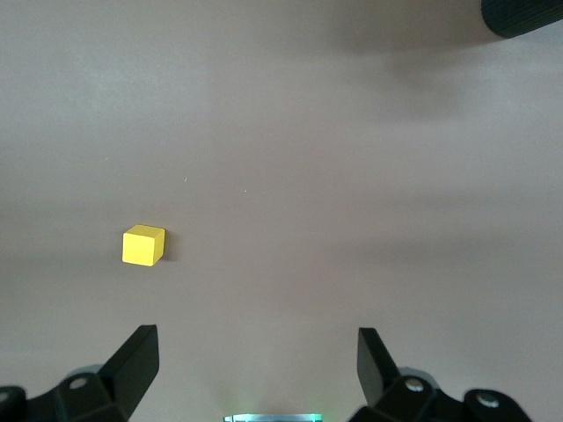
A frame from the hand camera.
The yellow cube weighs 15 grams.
Estimate the distance from the camera to the block @ (143,246). Report lengths in cm. Answer in JSON.
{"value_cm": 53.0}
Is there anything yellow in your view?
Yes, there is a yellow cube on the surface.
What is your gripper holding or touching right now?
Your question's answer is nothing; the gripper's fingers are open and empty.
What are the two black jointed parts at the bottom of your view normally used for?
Gripping and holding objects.
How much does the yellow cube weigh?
15 grams
Compute the depth of point (537,66) in camera coordinates. Report lengths in cm. Answer in JSON.
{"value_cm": 50.9}
